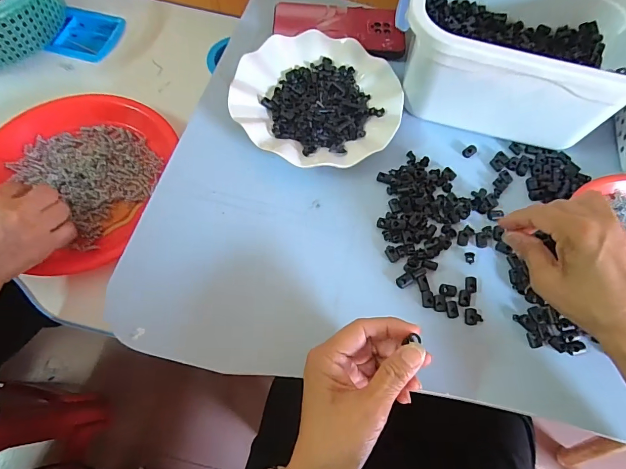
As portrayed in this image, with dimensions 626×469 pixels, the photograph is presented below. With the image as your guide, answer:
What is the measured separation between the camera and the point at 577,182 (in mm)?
407

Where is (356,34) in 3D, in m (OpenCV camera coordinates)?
(0.054, -0.247, 0.468)

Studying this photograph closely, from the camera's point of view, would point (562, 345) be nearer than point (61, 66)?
Yes

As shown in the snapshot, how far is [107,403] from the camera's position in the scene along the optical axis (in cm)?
90.6

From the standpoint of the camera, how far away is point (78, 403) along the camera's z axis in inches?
32.68

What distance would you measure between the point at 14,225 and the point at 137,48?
0.319 metres

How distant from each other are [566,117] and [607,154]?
110mm

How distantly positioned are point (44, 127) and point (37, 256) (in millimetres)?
191

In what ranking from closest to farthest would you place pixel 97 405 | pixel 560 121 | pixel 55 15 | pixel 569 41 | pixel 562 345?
1. pixel 562 345
2. pixel 560 121
3. pixel 569 41
4. pixel 55 15
5. pixel 97 405

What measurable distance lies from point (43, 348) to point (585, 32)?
3.915 feet

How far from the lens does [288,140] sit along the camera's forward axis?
1.304 ft

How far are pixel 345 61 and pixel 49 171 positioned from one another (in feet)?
1.204

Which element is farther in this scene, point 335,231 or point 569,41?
point 569,41

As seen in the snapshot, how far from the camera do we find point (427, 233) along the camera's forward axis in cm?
38.0

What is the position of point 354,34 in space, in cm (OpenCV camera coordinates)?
(5.2, -24.8, 46.8)

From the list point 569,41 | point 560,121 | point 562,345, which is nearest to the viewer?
point 562,345

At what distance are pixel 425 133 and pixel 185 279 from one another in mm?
301

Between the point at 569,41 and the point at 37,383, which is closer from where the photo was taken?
the point at 569,41

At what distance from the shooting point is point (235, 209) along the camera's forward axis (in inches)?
15.05

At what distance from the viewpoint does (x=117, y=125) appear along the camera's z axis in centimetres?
48.2

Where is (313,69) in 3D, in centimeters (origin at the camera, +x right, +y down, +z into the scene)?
(0.1, -19.2, 44.3)

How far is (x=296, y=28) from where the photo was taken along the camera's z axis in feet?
1.536

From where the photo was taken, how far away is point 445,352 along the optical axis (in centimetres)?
34.2
